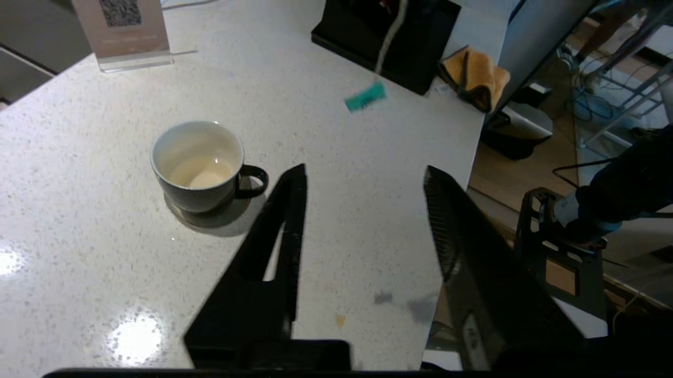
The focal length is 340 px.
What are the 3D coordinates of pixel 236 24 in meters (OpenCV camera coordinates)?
(-0.179, -0.295, 0.594)

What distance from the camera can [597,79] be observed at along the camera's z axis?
249.2cm

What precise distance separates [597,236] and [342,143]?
0.444 m

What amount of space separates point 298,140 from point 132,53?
272mm

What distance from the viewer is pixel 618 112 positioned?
2344 mm

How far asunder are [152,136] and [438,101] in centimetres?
49.1

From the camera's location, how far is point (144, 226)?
39.2 centimetres

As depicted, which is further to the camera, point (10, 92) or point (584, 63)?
point (584, 63)

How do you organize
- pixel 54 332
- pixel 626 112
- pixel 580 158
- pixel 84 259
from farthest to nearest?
pixel 626 112 > pixel 580 158 > pixel 84 259 > pixel 54 332

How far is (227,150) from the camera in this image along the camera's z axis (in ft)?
1.253

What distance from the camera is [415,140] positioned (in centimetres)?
57.7

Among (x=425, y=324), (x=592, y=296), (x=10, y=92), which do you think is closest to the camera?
(x=425, y=324)

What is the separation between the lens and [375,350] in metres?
0.391

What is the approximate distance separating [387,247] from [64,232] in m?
0.379

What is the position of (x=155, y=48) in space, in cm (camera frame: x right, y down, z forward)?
(-27.2, -21.5, 50.0)

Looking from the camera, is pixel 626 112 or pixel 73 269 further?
pixel 626 112

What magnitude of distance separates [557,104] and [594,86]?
0.505 meters

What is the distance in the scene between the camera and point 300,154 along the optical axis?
0.500 metres

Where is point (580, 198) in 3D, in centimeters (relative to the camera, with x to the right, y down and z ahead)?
(38.7, 0.9, 54.1)

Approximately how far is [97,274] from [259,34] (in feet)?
1.493

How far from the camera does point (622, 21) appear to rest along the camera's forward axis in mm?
2257

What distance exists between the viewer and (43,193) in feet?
1.241

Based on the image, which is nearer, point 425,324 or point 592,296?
point 425,324
